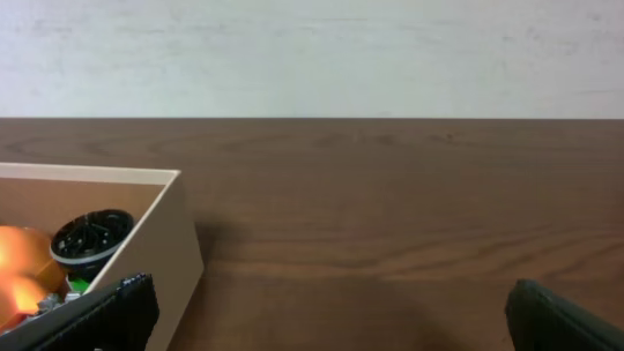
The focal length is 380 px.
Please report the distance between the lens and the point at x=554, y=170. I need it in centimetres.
46.0 cm
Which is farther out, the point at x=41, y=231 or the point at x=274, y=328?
the point at x=41, y=231
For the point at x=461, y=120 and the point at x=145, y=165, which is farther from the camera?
the point at x=461, y=120
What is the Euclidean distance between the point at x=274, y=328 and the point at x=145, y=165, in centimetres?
31.0 cm
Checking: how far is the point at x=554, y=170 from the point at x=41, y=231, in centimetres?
55.5 cm
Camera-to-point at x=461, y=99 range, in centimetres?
58.8 cm
